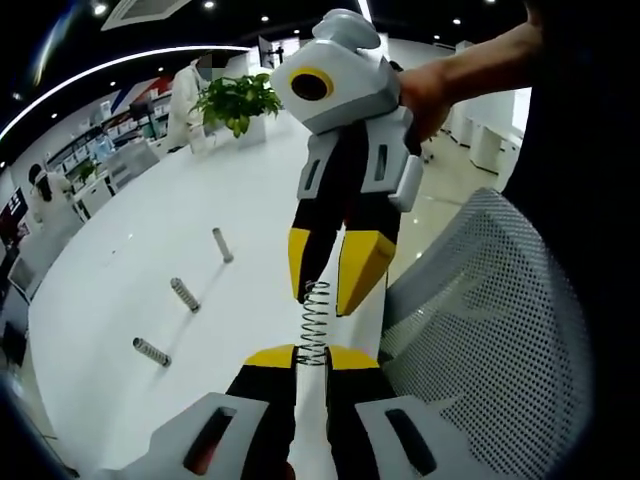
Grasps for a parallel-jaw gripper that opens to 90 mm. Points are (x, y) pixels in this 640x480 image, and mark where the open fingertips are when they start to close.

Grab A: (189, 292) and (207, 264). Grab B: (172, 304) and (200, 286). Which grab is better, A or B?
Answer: B

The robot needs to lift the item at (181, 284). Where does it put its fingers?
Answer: [[177, 311], [195, 281]]

